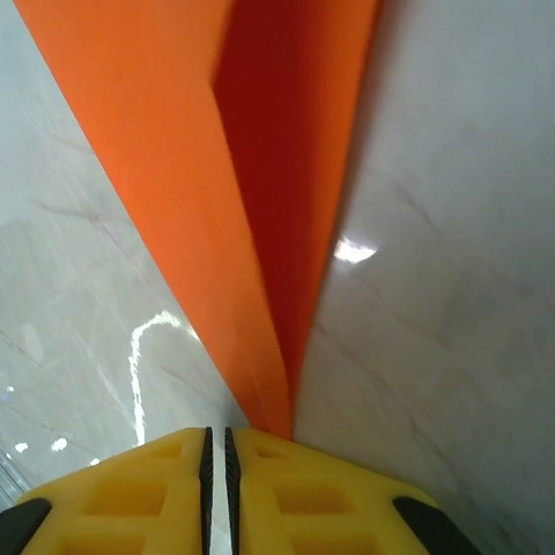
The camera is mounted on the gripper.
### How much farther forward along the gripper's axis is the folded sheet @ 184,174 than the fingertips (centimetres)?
approximately 0.6 centimetres

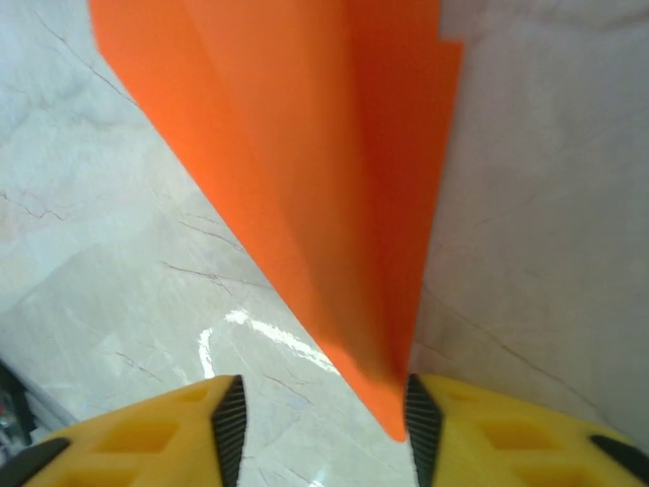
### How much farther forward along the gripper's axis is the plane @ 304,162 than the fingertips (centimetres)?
approximately 2.1 centimetres

